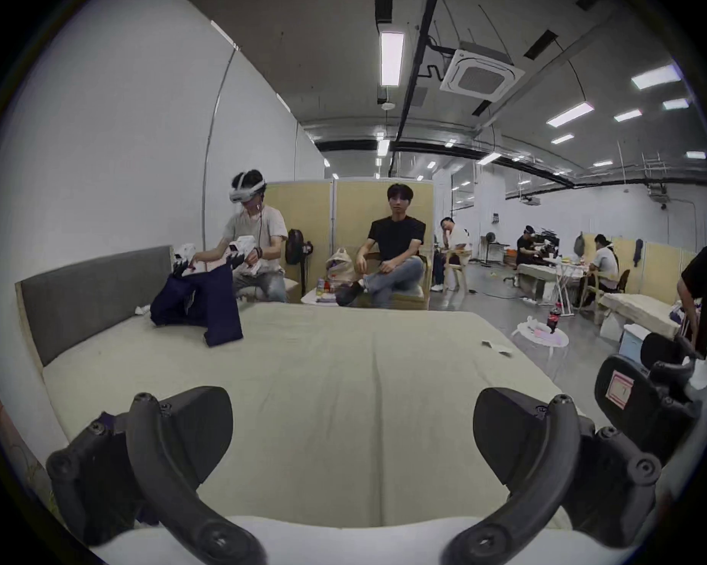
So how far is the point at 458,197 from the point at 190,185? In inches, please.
approx. 309.3 inches

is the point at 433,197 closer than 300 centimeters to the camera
yes

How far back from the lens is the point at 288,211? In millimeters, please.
approx. 2036 millimeters

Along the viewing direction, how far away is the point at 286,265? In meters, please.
approx. 2.052 meters

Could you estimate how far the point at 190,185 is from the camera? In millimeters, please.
approx. 1308 millimeters

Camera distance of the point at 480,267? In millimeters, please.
approx. 6012 millimeters

